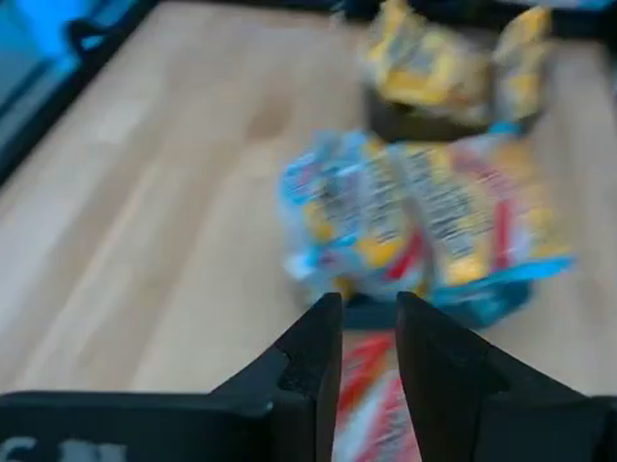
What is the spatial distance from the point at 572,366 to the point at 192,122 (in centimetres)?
49.6

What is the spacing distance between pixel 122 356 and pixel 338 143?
25.9 cm

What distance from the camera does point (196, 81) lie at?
593 mm

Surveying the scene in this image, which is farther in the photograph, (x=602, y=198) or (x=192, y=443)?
(x=602, y=198)

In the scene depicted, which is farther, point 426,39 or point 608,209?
point 426,39

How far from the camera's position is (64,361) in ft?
1.19

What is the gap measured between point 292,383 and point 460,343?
0.108 ft

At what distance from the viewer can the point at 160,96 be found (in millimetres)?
575

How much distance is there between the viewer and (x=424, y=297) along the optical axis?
0.30m

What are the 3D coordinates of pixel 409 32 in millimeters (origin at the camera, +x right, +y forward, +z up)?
(117, 478, 231)

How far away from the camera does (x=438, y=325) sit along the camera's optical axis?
0.08 metres

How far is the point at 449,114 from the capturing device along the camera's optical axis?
17.99 inches

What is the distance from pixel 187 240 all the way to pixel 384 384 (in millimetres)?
283

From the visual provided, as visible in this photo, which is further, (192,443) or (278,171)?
(278,171)

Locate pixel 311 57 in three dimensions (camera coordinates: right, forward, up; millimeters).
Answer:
(5, 621, 259)

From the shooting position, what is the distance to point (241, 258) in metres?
0.42

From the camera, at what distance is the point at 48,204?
0.47 metres

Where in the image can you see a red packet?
(361, 384)
